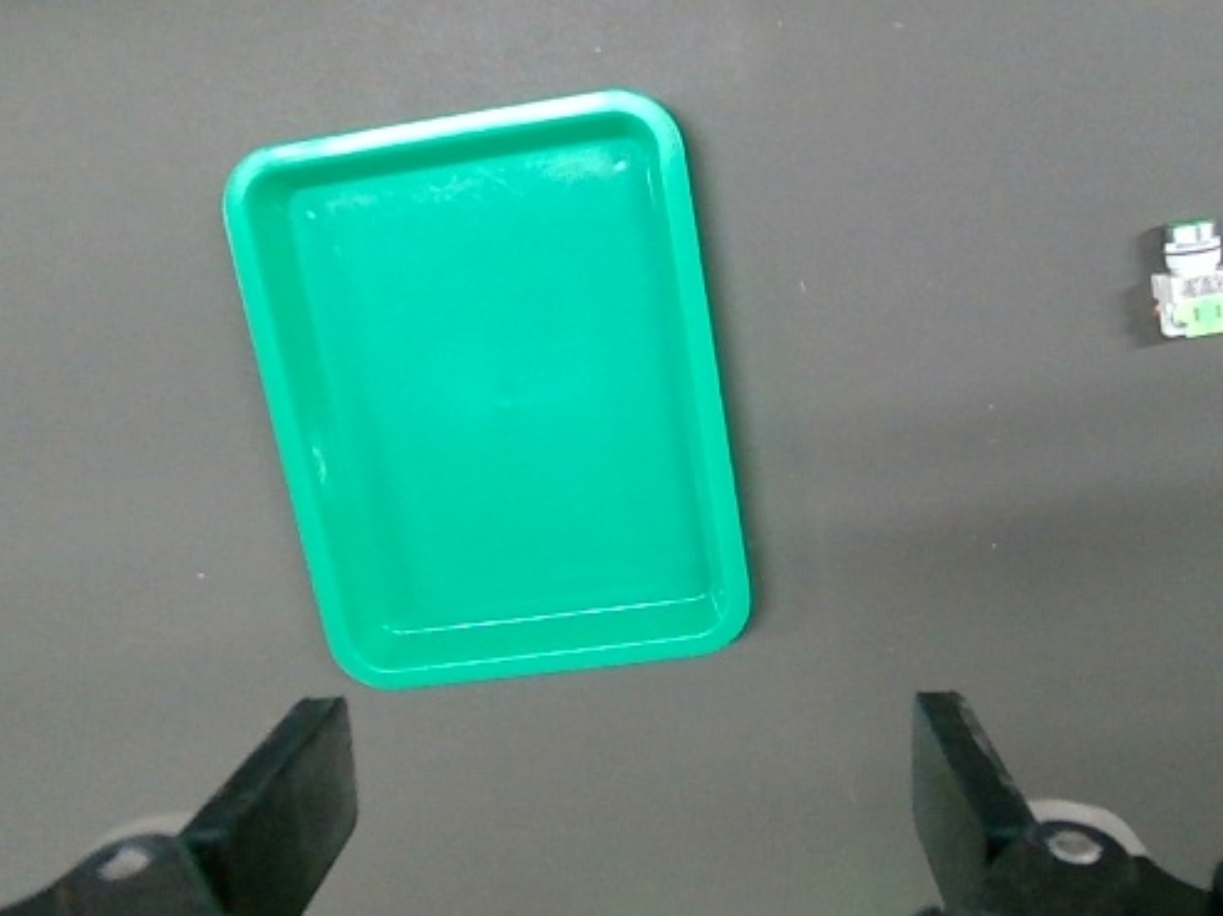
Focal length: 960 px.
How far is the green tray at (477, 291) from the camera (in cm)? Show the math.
Real size ~ 33.0 cm
Edge pixels: (444, 120), (535, 671)
Apparent size = sqrt((535 - 444)**2 + (671 - 120)**2) = 558 px
Depth = focal length * real size / apparent size = 960 * 33.0 / 558 = 56.8 cm
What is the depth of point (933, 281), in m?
0.555
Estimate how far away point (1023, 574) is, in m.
0.590
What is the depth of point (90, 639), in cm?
63.5
